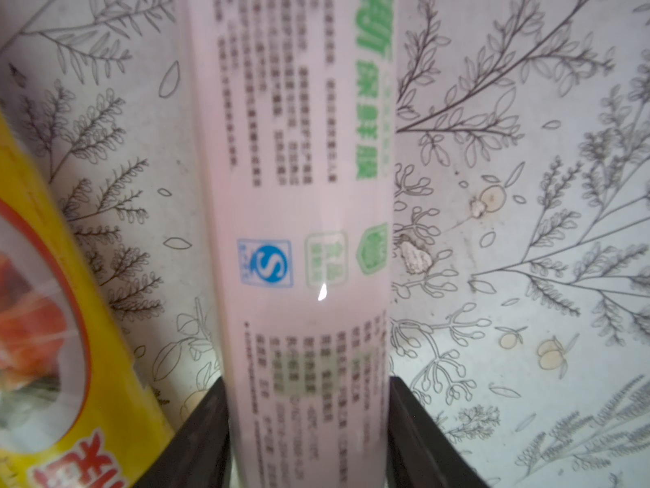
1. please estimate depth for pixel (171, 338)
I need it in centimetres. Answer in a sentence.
Pixel (171, 338) lies at roughly 10.4 cm from the camera.
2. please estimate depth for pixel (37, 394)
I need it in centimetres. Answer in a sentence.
Pixel (37, 394) lies at roughly 7.0 cm from the camera.
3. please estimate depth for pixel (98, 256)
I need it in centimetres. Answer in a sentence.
Pixel (98, 256) lies at roughly 9.3 cm from the camera.
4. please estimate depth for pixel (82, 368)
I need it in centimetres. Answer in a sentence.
Pixel (82, 368) lies at roughly 7.9 cm from the camera.
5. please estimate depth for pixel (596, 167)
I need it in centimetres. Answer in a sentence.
Pixel (596, 167) lies at roughly 10.0 cm from the camera.
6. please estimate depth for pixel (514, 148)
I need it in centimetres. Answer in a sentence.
Pixel (514, 148) lies at roughly 9.6 cm from the camera.
